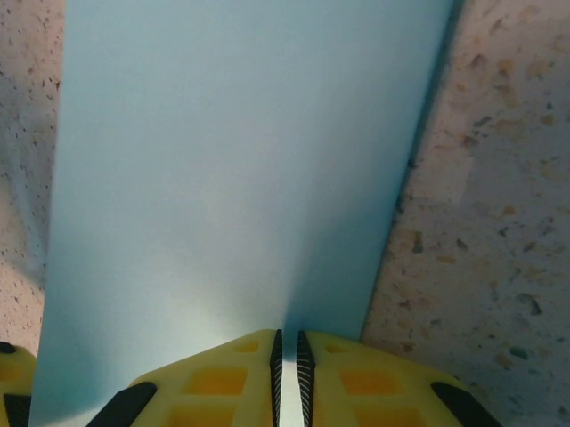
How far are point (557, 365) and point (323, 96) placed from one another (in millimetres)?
67

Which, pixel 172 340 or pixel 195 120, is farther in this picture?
pixel 172 340

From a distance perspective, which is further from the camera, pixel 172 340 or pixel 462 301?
pixel 172 340

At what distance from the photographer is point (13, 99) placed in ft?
0.448

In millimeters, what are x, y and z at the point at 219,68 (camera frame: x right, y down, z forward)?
(-16, -35, 82)

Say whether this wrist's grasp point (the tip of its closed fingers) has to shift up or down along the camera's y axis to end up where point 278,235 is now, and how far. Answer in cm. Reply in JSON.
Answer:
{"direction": "up", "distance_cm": 3.0}

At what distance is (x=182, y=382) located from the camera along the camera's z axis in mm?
64

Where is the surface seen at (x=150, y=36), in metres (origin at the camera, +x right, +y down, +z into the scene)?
(-0.036, -0.047, 0.090)

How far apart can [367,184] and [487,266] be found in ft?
0.089

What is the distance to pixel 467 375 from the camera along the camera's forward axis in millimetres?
72

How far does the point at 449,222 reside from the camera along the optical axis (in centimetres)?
6.6

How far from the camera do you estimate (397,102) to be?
0.064m

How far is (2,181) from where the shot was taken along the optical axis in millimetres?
163

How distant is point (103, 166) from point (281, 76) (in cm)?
7.4

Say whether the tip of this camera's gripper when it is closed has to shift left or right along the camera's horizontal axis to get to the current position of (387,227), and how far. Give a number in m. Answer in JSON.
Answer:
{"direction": "right", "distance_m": 0.020}

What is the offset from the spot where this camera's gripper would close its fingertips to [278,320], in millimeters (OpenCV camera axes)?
(-4, -6, 2)

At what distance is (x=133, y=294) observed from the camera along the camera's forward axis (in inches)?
5.05

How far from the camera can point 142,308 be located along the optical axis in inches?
5.00

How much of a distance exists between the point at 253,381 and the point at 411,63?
64mm

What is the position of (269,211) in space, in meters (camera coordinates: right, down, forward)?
(-0.004, -0.001, 0.086)

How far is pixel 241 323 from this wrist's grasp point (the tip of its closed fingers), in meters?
0.018

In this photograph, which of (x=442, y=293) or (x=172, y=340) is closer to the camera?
(x=442, y=293)

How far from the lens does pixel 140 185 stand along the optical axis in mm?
109

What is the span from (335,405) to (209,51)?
79mm

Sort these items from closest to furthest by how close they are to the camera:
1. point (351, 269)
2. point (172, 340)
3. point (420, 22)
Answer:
point (420, 22), point (351, 269), point (172, 340)

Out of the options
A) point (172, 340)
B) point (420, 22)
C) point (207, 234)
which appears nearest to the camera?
point (420, 22)
